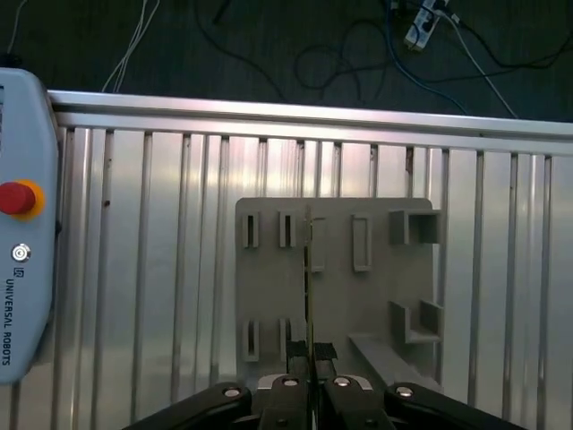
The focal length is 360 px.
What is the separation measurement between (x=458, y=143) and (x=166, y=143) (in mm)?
314

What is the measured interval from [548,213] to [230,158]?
355 millimetres

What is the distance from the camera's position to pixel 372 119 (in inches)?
14.90

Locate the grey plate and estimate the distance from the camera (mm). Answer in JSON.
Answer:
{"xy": [358, 296], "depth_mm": 367}

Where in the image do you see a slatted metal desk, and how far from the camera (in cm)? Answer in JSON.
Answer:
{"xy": [178, 269], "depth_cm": 36.9}

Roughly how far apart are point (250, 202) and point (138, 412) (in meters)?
0.243

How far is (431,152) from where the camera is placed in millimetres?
383

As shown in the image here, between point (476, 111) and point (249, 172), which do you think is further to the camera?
point (476, 111)

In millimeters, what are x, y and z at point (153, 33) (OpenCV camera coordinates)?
(-441, -627, 1180)

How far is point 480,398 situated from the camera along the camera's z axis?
378 millimetres

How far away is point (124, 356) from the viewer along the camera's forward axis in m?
0.361

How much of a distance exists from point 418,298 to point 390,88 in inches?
40.49

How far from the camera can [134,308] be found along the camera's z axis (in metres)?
0.363

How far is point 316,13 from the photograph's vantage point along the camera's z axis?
1203 mm

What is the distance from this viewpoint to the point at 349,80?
1.208m

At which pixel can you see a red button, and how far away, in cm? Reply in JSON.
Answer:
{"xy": [17, 196], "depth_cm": 30.7}

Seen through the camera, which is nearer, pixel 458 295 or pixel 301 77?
pixel 458 295

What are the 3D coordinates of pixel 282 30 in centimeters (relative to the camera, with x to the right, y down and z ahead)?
(-0.8, -64.2, 119.7)

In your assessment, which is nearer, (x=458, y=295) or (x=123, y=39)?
(x=458, y=295)

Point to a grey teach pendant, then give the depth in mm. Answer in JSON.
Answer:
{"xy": [22, 269], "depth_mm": 324}

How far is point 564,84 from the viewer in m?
1.278
